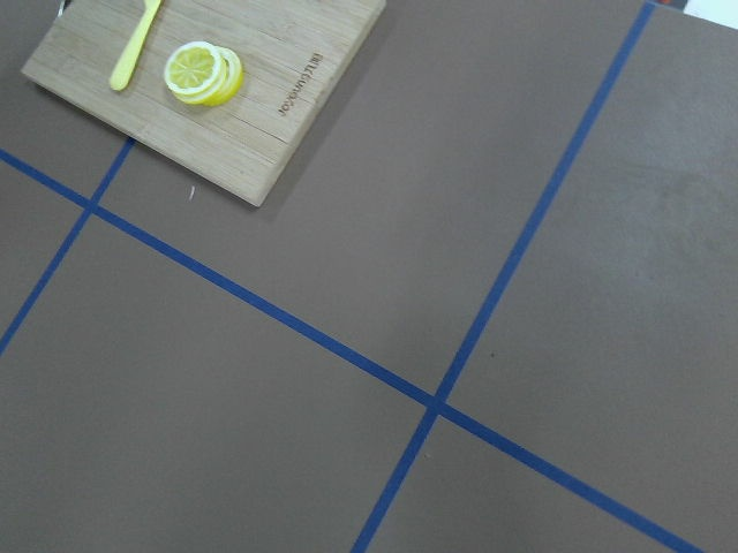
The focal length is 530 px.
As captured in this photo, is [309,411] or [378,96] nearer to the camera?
[309,411]

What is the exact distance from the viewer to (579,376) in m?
0.409

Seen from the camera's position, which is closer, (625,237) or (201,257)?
(625,237)

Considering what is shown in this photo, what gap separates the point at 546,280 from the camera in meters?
0.431

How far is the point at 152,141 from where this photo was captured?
0.522 m

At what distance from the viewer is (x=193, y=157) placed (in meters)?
0.508

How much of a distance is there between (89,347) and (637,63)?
554 mm

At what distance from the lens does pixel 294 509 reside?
42.8 cm

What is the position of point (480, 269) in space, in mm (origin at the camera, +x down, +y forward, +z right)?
(-5, 443, 91)

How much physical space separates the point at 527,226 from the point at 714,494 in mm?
236

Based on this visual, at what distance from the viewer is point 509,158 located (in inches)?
18.11

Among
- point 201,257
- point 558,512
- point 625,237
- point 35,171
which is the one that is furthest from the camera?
point 35,171

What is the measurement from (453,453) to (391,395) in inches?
2.57

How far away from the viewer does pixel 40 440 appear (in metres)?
0.487

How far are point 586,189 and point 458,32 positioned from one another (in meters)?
0.191

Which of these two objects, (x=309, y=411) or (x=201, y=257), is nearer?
(x=309, y=411)

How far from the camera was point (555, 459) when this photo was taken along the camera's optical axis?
39.9cm

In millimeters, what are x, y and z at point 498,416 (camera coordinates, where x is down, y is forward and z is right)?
(110, 414, 99)

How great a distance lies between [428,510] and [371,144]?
0.314 m

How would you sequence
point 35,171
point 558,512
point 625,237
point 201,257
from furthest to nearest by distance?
point 35,171, point 201,257, point 625,237, point 558,512

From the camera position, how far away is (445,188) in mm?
465

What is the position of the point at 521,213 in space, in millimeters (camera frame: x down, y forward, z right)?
(-51, 447, 127)

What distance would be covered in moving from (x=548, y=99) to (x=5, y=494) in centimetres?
60.1
